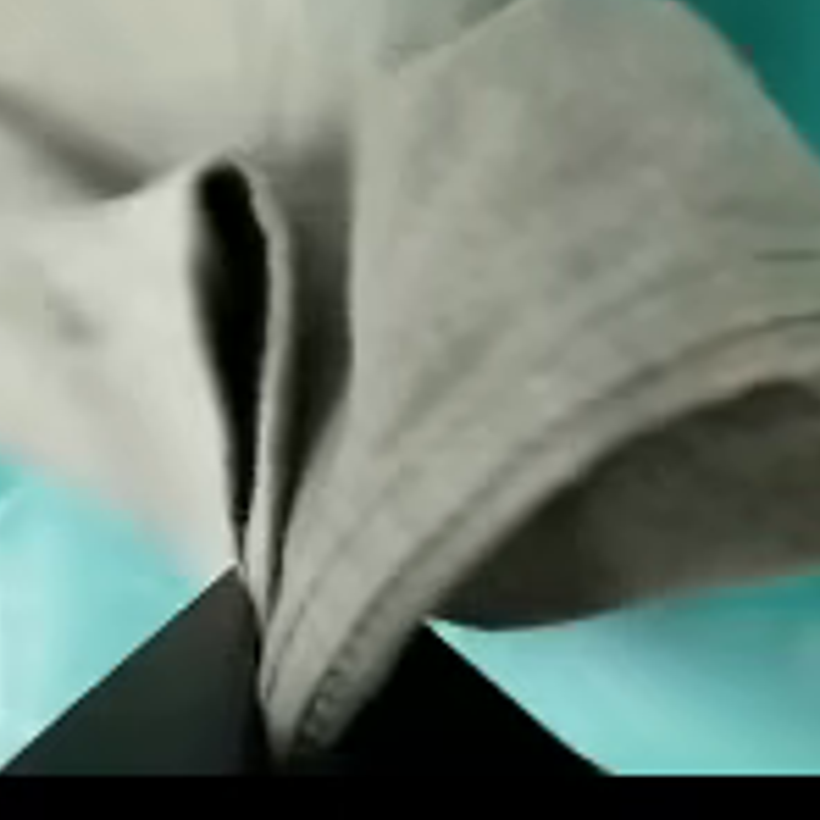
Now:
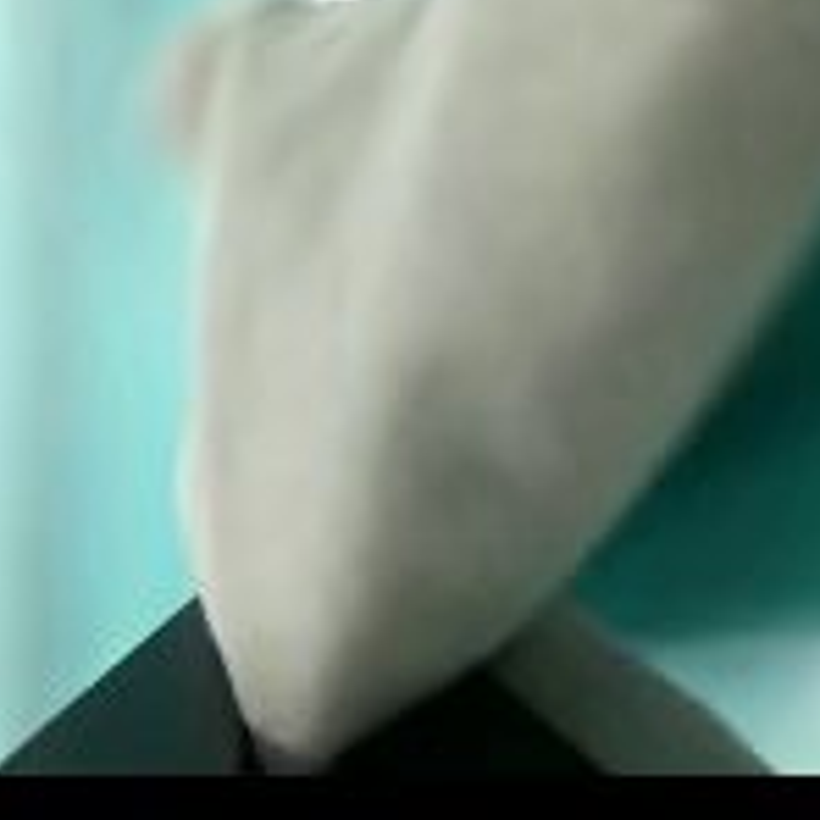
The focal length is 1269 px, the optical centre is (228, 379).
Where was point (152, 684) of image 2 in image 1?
on the gripper
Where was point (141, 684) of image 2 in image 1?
on the gripper
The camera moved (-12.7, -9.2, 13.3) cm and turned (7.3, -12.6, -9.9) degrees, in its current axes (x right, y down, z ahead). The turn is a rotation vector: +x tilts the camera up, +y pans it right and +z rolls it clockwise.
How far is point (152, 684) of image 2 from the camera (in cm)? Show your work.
In image 1: it moves with the camera, so can't triangulate
Depth ≈ 14.6 cm
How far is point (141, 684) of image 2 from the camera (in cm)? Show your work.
In image 1: it moves with the camera, so can't triangulate
Depth ≈ 14.6 cm
